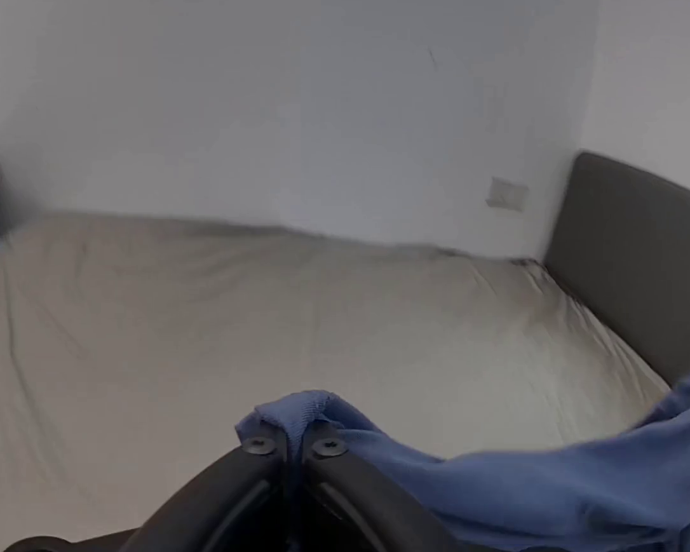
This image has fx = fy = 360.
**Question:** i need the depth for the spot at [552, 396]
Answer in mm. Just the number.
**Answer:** 696

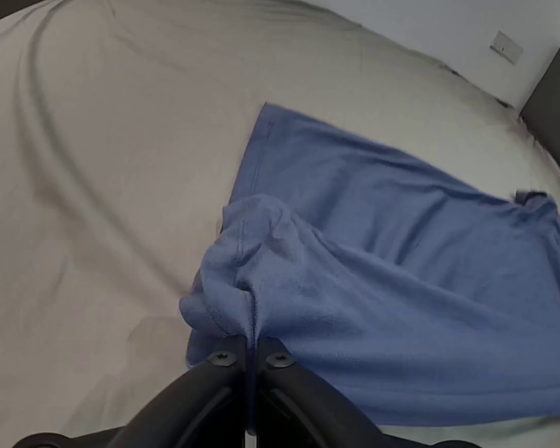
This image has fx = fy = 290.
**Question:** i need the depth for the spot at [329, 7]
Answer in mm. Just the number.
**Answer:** 1006

